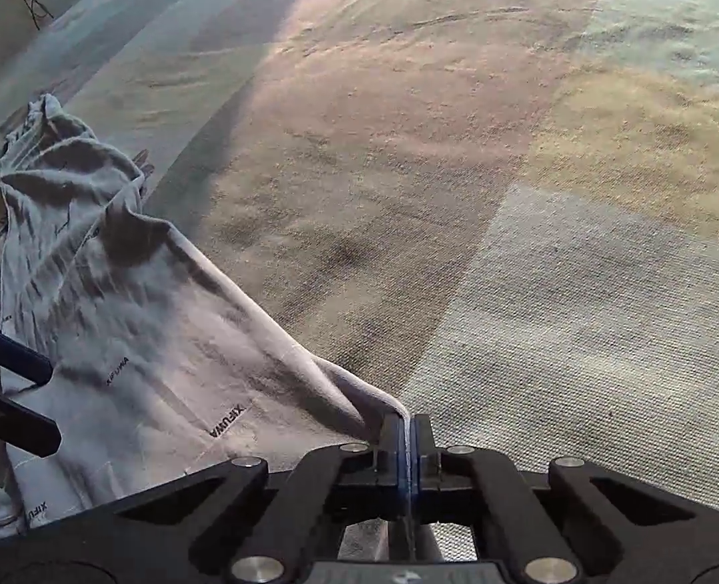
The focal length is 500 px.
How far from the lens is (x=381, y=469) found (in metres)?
0.096

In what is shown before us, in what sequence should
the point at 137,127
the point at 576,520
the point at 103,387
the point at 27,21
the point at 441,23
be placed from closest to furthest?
the point at 576,520 < the point at 103,387 < the point at 441,23 < the point at 137,127 < the point at 27,21

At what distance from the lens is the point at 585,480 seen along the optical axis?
2.91 inches

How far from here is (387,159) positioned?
0.273 metres

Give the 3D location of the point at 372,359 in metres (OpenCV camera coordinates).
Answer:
(0.005, 0.029, 0.210)

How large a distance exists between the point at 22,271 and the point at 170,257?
0.595 feet

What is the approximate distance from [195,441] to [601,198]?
223 millimetres

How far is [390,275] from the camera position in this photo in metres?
0.231

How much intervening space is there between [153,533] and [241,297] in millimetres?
194

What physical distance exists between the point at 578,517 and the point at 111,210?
1.117 ft

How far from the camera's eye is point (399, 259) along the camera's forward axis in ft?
0.769

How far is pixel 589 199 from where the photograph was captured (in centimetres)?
21.8

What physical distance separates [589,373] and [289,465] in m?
0.126

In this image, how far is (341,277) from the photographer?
239mm

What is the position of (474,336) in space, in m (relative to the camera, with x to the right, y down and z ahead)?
(0.047, 0.018, 0.200)

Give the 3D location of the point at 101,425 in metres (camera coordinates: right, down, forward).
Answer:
(-0.139, 0.069, 0.234)

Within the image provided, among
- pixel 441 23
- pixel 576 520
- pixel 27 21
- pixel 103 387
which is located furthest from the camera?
pixel 27 21

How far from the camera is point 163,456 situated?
0.212m

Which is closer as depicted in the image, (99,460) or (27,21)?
(99,460)

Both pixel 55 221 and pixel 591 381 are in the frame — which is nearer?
pixel 591 381

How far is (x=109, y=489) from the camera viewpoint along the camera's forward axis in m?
0.208

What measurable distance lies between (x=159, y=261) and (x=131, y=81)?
324mm

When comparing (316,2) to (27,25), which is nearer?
(316,2)
